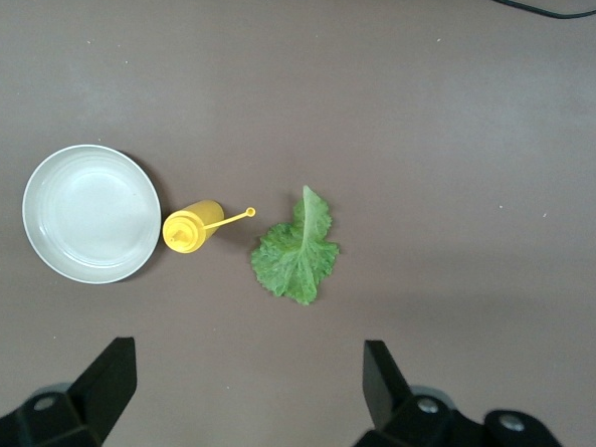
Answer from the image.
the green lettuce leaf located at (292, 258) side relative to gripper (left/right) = right
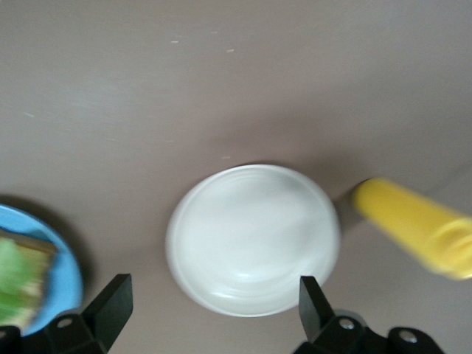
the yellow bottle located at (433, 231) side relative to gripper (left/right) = right
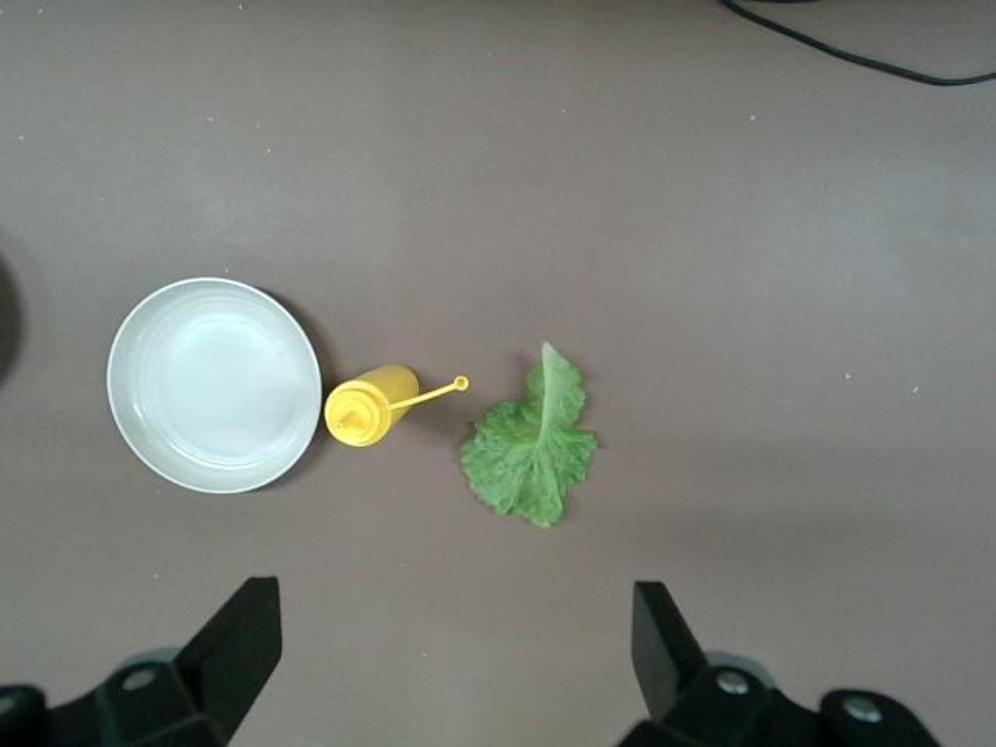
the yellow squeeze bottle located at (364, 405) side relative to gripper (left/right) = left
